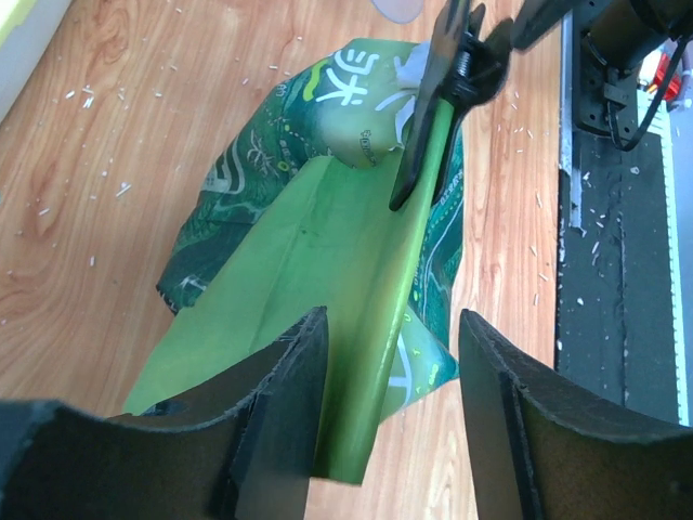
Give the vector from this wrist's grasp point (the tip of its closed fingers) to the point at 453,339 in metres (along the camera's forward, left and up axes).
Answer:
(0.184, -0.062, -0.039)

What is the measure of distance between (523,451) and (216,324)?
0.127 metres

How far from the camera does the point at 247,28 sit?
365mm

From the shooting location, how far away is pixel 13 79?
285 millimetres

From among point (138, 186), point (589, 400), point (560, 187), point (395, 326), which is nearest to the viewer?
point (589, 400)

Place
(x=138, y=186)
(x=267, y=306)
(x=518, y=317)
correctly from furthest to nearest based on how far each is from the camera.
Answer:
(x=518, y=317) > (x=138, y=186) > (x=267, y=306)

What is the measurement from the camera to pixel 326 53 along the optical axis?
37.5cm

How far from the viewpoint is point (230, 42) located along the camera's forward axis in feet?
1.175

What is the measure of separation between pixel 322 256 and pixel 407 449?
0.185 metres

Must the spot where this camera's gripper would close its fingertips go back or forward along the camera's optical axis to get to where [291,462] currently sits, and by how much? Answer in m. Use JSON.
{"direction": "back", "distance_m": 0.051}

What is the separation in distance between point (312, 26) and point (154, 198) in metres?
0.187

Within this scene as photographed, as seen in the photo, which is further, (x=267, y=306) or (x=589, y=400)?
(x=267, y=306)

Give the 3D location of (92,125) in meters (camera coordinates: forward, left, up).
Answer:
(0.318, 0.162, 0.086)

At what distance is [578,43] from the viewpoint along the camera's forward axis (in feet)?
1.442

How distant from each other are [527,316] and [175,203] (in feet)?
0.874

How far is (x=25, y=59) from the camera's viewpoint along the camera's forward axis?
288 mm

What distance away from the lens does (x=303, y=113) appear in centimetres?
21.0

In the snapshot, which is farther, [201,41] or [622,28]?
[622,28]

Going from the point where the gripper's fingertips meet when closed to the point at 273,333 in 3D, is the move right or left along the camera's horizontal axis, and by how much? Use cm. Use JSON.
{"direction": "left", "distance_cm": 4.0}

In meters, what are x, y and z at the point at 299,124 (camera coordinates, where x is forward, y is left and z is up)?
(0.212, 0.020, 0.060)

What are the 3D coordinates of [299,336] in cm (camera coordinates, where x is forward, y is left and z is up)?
(11.7, 1.1, -1.9)

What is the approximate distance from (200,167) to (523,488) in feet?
0.987

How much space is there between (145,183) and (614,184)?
1.265 ft

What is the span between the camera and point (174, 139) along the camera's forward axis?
0.328 meters

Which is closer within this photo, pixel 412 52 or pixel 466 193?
pixel 412 52

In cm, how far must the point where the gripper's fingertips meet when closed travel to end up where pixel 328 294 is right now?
2.9

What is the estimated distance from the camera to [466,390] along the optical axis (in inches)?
5.07
